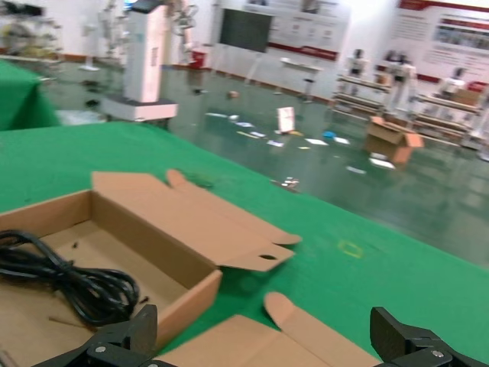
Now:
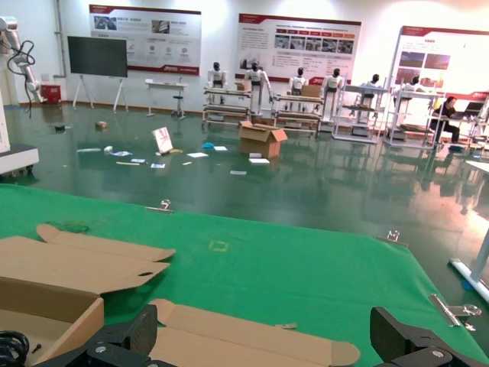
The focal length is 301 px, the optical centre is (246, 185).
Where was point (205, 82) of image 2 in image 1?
[341, 69]
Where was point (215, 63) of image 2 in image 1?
[358, 50]
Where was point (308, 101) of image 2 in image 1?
[458, 108]
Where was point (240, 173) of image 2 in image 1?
[357, 171]
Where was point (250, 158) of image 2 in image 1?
[372, 158]
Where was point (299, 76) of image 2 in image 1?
[454, 77]
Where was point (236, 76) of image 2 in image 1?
[377, 67]
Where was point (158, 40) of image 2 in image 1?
[304, 19]
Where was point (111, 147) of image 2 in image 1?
[236, 117]
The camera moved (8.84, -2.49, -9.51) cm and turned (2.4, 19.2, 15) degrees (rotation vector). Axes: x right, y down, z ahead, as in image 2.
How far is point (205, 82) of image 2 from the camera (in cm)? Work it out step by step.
Same point in image 1: (341, 69)
Lens distortion: small
Without the rotation = (341, 69) rotated by (-2.4, -19.2, -15) degrees = (208, 80)
Disparity in x = 208 - 205 = 3 px, too small to triangulate
Depth ≈ 614.7 cm
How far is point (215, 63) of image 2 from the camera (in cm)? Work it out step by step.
Same point in image 1: (358, 50)
Lens distortion: small
Without the rotation = (358, 50) rotated by (-2.4, -19.2, -15) degrees = (218, 60)
Disparity in x = 218 - 215 = 3 px, too small to triangulate
Depth ≈ 593.9 cm
